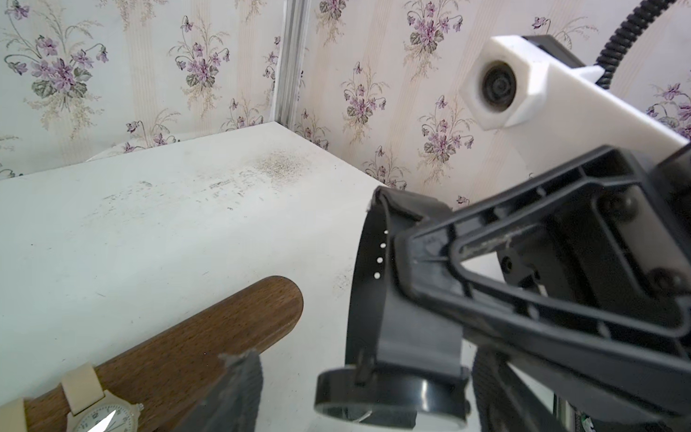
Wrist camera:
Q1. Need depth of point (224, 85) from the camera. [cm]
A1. ~69.3 cm.

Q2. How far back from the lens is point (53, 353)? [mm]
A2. ~308 mm.

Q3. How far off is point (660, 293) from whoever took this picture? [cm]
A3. ~7.7 cm.

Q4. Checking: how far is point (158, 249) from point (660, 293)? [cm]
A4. ~46.2 cm.

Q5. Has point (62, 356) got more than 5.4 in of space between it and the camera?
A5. Yes.

